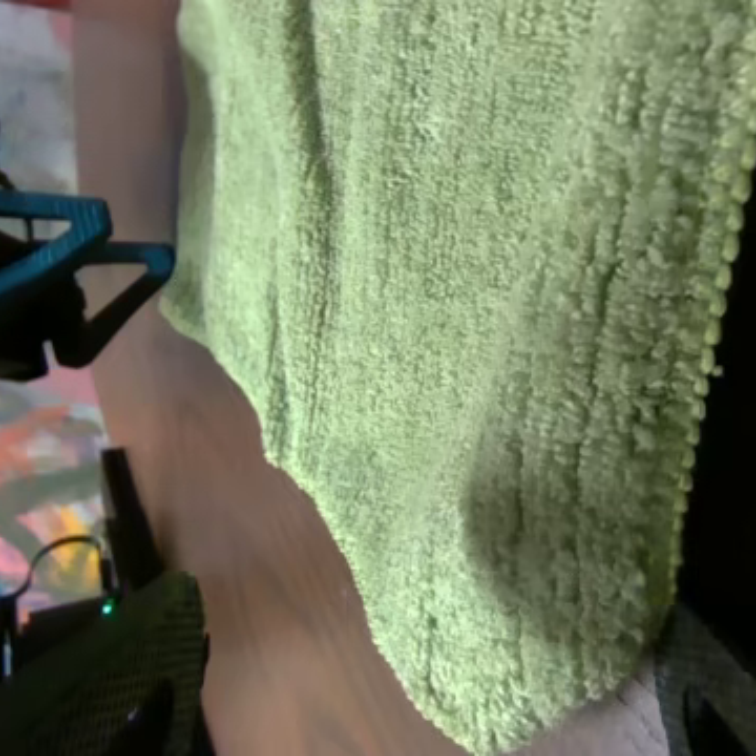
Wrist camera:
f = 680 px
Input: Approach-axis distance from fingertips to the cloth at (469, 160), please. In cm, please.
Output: 5.6
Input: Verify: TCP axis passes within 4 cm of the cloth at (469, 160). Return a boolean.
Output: false
